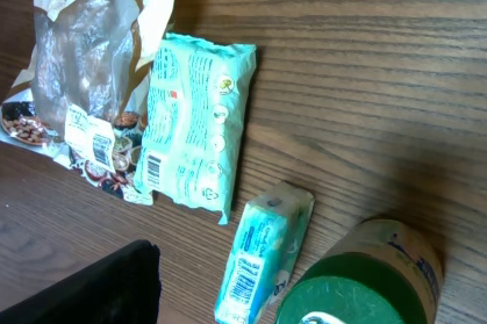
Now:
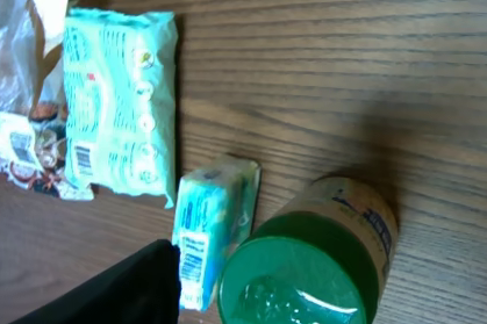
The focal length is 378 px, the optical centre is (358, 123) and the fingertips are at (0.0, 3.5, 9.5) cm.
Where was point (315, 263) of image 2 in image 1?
[374, 307]
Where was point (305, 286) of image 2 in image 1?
out of view
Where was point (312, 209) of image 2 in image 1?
[370, 252]
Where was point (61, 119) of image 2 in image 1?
[139, 128]
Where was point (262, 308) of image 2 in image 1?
out of view
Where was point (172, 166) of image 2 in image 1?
[232, 186]
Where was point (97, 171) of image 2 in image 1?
[163, 181]
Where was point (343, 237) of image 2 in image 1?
[399, 284]
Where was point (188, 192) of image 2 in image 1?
[252, 216]
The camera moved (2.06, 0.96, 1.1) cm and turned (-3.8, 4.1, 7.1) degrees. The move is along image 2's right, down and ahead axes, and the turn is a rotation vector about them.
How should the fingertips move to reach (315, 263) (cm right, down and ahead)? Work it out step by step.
Match in image 1: (374, 307)
Lens distortion: small
With the camera's turn undone = (374, 307) rotated by (3.8, -4.1, -7.1) degrees = (367, 275)
Disparity in x = 367 - 315 = 52 px
Pixels from centre = 367 - 358 = 9 px
Depth = (focal length · move right - pixels from centre · move ahead) / disparity = (378 · 2.06 - 9 · 1.1) / 52 = (778.68 - 9.9) / 52 = 768.78 / 52 = 14.8 cm
Right of the camera = (x - centre x) · depth / focal length = (315 - 358) · 14.8 / 378 = -1.7 cm
Down from the camera = (y - centre y) · depth / focal length = (263 - 123) · 14.8 / 378 = 5.5 cm
Offset = (right, down, depth) - fingertips = (-1.7, 5.5, 14.8) - (0.0, 3.5, 9.5) = (-1.7, 2.0, 5.3) cm
If I closed now, would that point be between the fingertips? no
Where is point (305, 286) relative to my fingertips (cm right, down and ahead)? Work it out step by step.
Match in image 1: out of view, so can't triangulate
Depth by eye ≈ 14.7 cm
Right of the camera = (x - centre x) · depth / focal length = (305 - 358) · 14.7 / 378 = -2.1 cm
Down from the camera = (y - centre y) · depth / focal length = (286 - 123) · 14.7 / 378 = 6.3 cm
Offset = (right, down, depth) - fingertips = (-2.1, 6.3, 14.7) - (0.0, 3.5, 9.5) = (-2.1, 2.8, 5.2) cm
If I closed now, would that point be between the fingertips? no
